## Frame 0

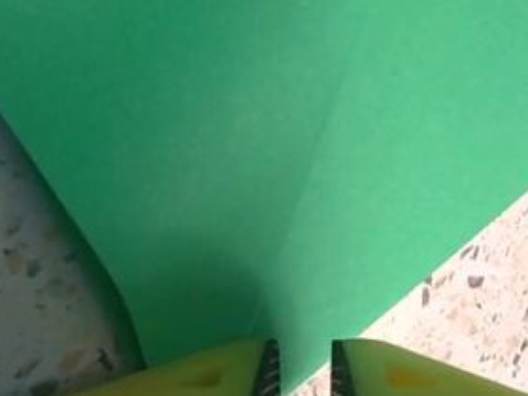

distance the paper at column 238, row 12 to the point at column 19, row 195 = 3.0 cm
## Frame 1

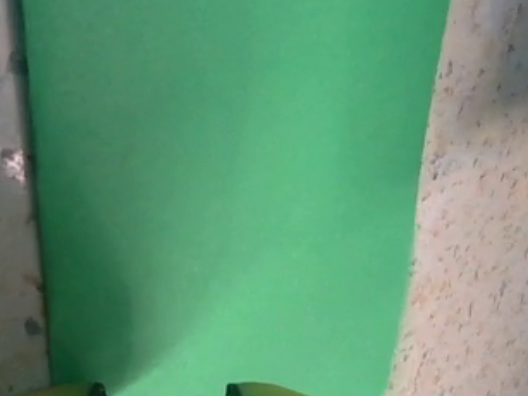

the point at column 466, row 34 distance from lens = 14.7 cm
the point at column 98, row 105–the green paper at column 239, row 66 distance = 2.5 cm
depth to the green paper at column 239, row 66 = 9.2 cm
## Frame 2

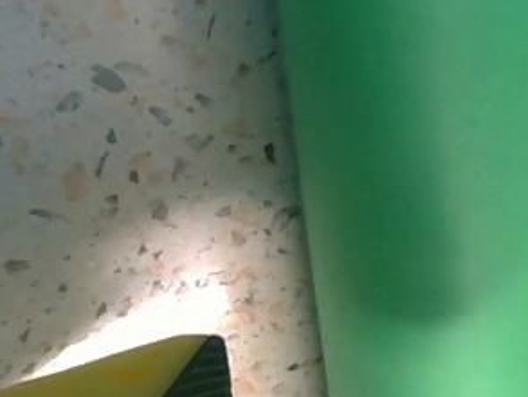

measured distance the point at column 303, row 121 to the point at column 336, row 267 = 2.5 cm
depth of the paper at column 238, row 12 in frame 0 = 8.0 cm
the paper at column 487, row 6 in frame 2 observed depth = 9.8 cm
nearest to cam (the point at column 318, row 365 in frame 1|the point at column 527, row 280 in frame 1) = the point at column 318, row 365 in frame 1
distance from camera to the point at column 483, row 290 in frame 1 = 22.1 cm
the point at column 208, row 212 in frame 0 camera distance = 8.6 cm
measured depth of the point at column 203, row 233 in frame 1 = 9.9 cm
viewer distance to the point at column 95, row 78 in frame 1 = 7.3 cm
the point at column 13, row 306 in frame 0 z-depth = 7.6 cm
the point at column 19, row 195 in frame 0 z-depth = 7.3 cm
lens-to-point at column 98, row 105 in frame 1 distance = 7.5 cm
